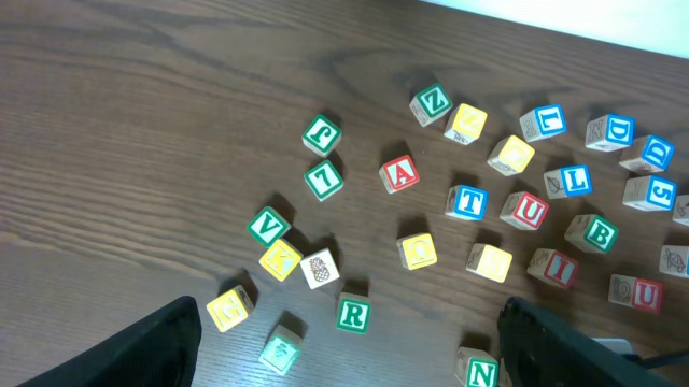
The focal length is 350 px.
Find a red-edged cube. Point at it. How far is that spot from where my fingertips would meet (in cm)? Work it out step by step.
Where the fingertips would meet: at (343, 317), depth ~ 9.5 cm
Red-edged cube: at (401, 177), depth ~ 35.2 cm
Forward = object depth - fingertip depth = 35.2 - 9.5 = 25.7 cm
Right of the fingertips ~ 5.5 cm
Down from the fingertips ~ -5.0 cm
Distance = sqrt(forward**2 + right**2 + down**2) = sqrt(25.7**2 + 5.5**2 + (-5.0)**2) = 26.8 cm
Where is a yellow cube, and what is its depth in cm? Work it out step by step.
Location: (281, 258)
Edges: (269, 272), (292, 246)
Apparent span = sqrt((292 - 269)**2 + (272 - 246)**2) = 35 px
Physical span ~ 3.3 cm
Distance = focal length * physical span / apparent span = 350 * 3.3 / 35 = 33.0 cm
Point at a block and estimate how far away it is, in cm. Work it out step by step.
Location: (510, 156)
Edges: (500, 172), (521, 140)
Apparent span = sqrt((521 - 500)**2 + (172 - 140)**2) = 38 px
Physical span ~ 4.0 cm
Distance = focal length * physical span / apparent span = 350 * 4.0 / 38 = 36.8 cm
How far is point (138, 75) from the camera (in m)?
0.379
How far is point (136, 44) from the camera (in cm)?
38.3
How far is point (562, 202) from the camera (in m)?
0.390
